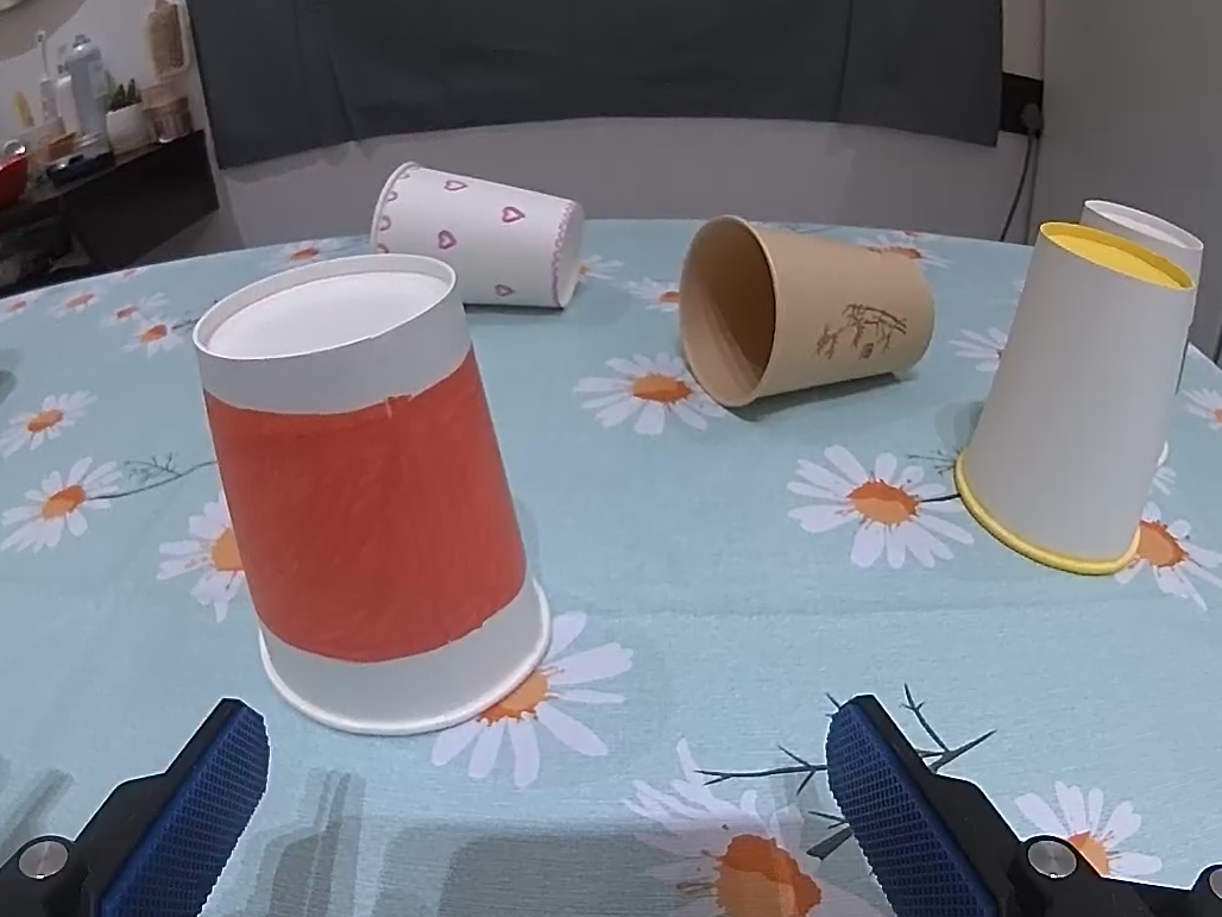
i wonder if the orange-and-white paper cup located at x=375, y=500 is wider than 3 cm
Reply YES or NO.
YES
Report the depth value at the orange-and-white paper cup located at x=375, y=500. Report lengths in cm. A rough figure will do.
Roughly 13 cm from the viewpoint.
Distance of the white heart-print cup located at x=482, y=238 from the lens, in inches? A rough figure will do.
Its depth is about 13 in.
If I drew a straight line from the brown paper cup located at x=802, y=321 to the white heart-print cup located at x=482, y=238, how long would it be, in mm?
It's about 159 mm.
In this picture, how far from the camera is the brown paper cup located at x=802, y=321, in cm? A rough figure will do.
It's about 23 cm away.
